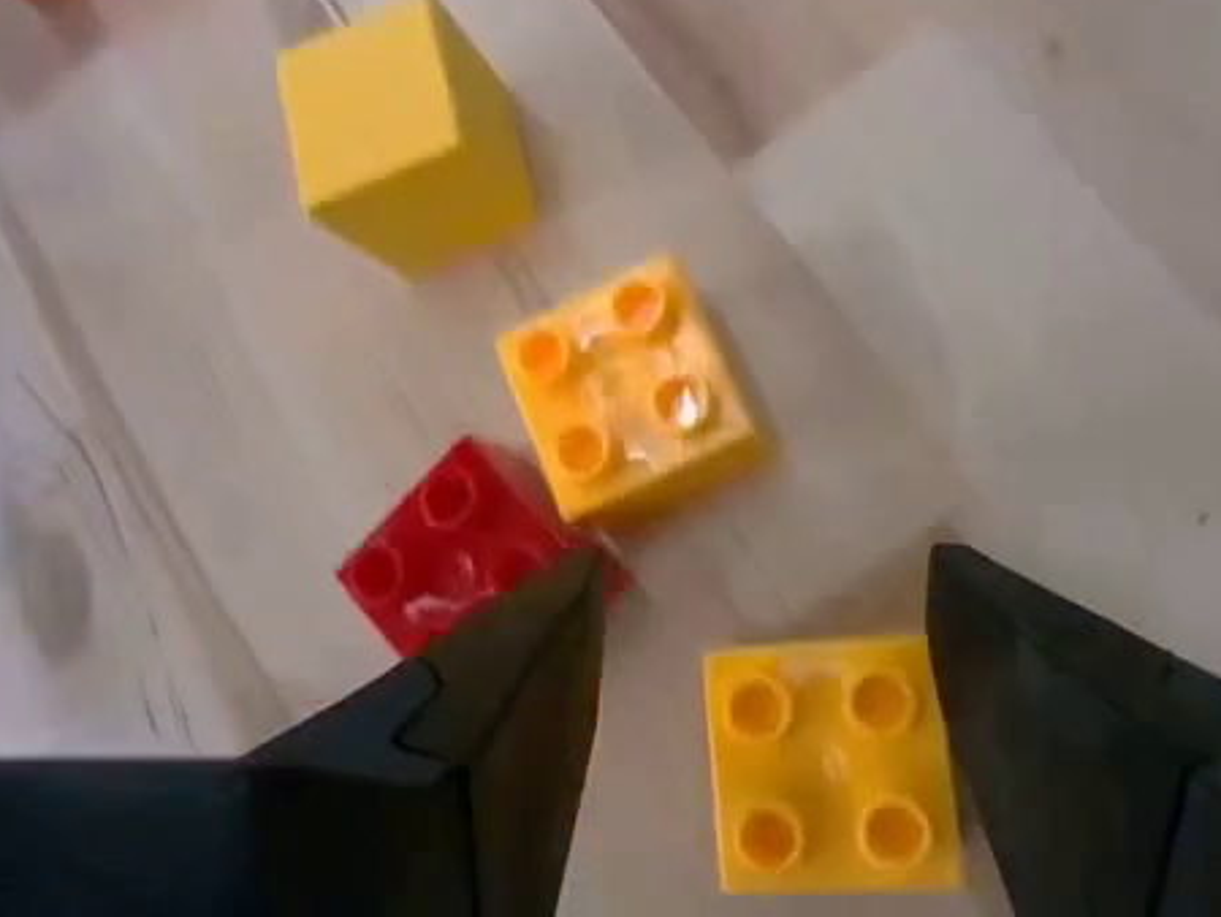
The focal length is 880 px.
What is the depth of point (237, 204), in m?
0.18
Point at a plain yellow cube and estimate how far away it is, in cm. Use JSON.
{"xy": [402, 126], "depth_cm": 13.8}
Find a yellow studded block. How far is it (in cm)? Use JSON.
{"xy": [828, 763], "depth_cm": 11.5}
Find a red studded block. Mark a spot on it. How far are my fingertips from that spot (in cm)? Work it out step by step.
Where the fingertips would meet: at (776, 589), depth ≈ 11.0 cm
Red studded block: at (451, 552), depth ≈ 13.3 cm
Forward = object depth - fingertip depth = 13.3 - 11.0 = 2.3 cm
Right of the fingertips ≈ -4.7 cm
Down from the fingertips ≈ -0.2 cm
Straight-line distance = √(forward² + right² + down²) = √(2.3² + (-4.7)² + (-0.2)²) = 5.2 cm
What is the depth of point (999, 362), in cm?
14.0
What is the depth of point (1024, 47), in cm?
14.8
